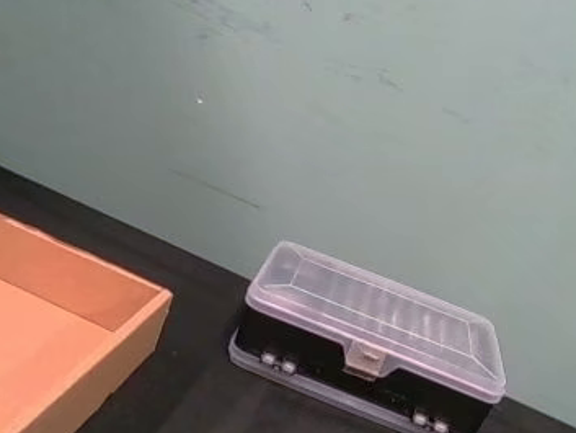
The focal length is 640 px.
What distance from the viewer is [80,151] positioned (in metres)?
0.81

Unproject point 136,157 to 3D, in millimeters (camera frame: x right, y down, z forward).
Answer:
(-186, -71, 792)

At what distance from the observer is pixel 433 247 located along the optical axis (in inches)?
27.94

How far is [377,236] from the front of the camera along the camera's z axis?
0.73 m

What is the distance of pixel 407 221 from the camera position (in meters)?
0.71

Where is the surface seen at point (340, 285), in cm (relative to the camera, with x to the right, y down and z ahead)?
(3.3, 4.4, 40.5)

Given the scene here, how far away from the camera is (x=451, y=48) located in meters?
0.65

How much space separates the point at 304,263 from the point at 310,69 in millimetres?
340

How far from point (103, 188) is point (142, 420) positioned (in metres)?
0.56

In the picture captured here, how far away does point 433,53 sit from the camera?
65.9 cm

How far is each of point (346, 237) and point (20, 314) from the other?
44.6 centimetres

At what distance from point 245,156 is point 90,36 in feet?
0.76

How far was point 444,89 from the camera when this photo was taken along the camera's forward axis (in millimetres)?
665

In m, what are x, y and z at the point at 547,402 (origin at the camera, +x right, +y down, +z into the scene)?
(0.292, 0.210, 0.716)

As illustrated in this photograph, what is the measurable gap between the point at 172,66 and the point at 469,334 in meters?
0.49

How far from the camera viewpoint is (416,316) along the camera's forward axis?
15.82 inches

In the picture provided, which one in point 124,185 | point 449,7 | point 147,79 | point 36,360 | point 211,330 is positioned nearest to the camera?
point 36,360

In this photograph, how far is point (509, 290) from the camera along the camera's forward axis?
69.5cm

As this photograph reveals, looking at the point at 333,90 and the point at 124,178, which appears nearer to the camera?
the point at 333,90

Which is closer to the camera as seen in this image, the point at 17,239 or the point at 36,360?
the point at 36,360

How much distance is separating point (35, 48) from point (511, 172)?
57.3 cm

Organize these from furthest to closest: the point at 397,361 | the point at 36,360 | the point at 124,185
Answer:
the point at 124,185 > the point at 397,361 > the point at 36,360

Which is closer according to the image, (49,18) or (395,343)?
(395,343)
